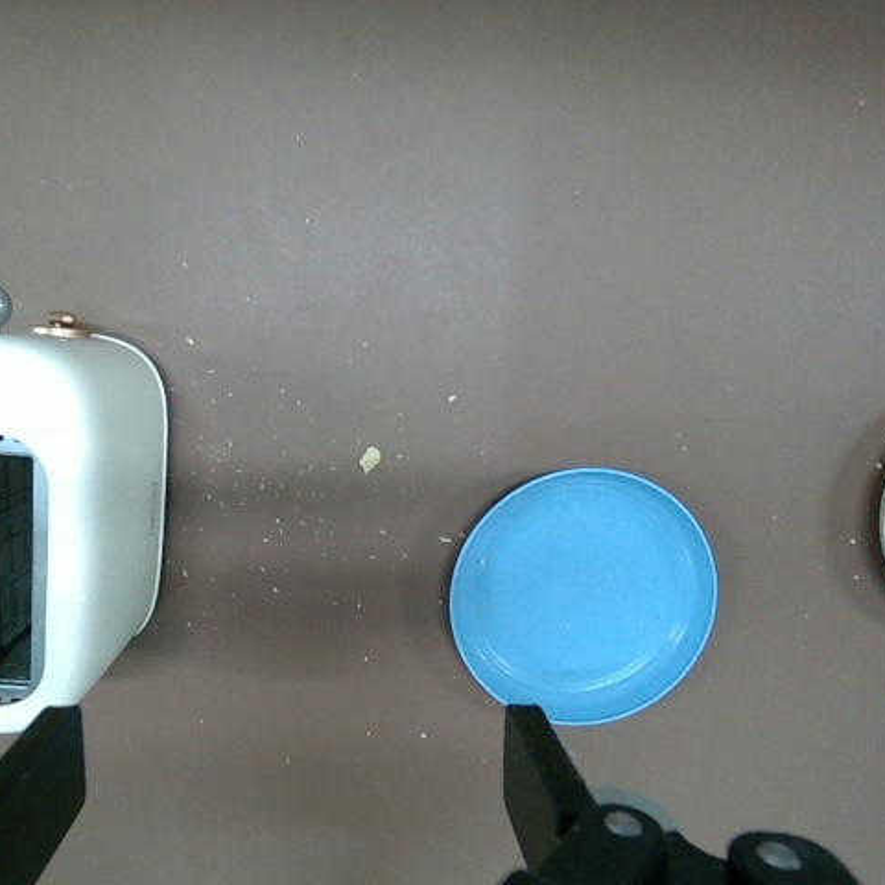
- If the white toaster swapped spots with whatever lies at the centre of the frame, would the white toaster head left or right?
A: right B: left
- A: right
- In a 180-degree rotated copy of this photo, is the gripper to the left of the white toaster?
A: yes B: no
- A: yes
